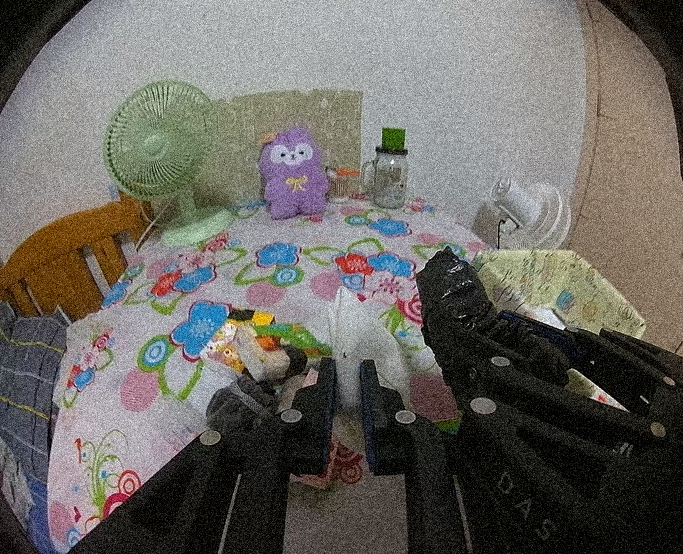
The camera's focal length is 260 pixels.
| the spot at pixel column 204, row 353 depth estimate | 21.8 cm |
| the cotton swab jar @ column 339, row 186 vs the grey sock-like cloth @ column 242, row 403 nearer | the grey sock-like cloth |
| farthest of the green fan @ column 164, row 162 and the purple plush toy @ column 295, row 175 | the purple plush toy |
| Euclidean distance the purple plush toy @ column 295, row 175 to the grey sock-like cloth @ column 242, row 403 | 45.1 cm |
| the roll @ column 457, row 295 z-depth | 12.7 cm |
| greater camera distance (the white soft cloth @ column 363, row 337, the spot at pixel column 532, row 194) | the spot at pixel column 532, row 194 |
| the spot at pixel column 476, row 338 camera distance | 9.7 cm |
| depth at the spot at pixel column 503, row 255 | 22.1 cm |
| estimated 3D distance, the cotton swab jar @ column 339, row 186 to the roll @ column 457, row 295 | 51.2 cm |
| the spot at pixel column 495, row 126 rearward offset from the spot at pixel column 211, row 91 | 21.3 cm |
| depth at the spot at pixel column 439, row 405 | 20.7 cm |
